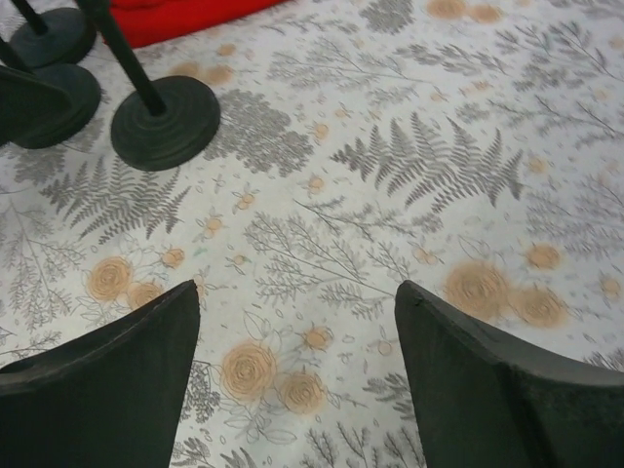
Is the stand at (166, 117) at a distance of less than 12 cm from the tips of the gripper fingers?
(A) No (B) Yes

(A)

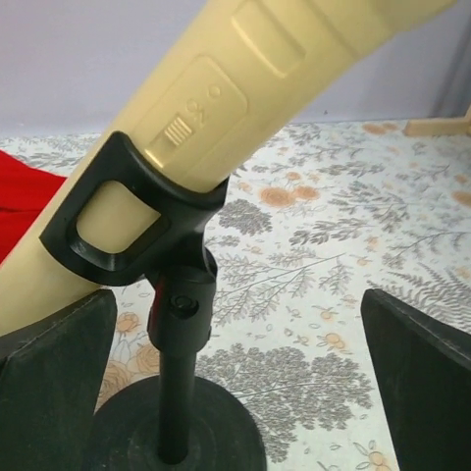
Is the cream-yellow microphone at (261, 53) at a distance of less than 3 cm from the tips of the gripper fingers?
(A) Yes (B) No

(B)

